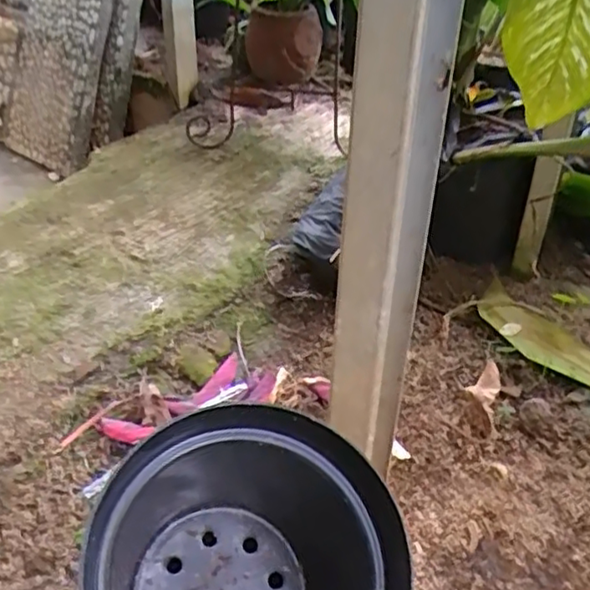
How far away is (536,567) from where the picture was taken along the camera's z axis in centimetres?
67.9

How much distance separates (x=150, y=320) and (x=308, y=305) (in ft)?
0.84

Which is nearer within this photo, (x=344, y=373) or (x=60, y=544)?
(x=344, y=373)

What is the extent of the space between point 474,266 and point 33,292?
711 mm

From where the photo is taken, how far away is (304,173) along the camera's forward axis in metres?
1.37

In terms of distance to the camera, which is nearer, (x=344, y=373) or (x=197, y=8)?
(x=344, y=373)

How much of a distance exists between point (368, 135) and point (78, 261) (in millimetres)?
822

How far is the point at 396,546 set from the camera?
38.0 cm

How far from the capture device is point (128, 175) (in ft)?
4.16

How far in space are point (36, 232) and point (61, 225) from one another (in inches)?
1.72

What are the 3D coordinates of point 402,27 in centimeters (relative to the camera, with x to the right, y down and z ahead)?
(5.5, -13.7, 33.8)

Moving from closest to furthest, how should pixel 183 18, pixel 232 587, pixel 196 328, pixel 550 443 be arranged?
pixel 232 587, pixel 550 443, pixel 196 328, pixel 183 18

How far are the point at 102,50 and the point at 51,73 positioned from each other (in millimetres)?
260

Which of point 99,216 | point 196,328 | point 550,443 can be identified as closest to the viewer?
point 550,443

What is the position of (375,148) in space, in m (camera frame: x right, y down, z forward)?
(0.046, -0.084, 0.377)

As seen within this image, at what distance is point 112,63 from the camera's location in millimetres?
1562

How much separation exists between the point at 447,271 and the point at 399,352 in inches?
23.72

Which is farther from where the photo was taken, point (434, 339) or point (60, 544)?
point (434, 339)

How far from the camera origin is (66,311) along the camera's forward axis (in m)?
0.97

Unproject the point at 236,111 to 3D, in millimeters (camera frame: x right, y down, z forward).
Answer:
(-140, -435, 1562)

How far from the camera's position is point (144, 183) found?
1.24 m

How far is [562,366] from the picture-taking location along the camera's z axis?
921 millimetres

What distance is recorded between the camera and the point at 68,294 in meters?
1.05
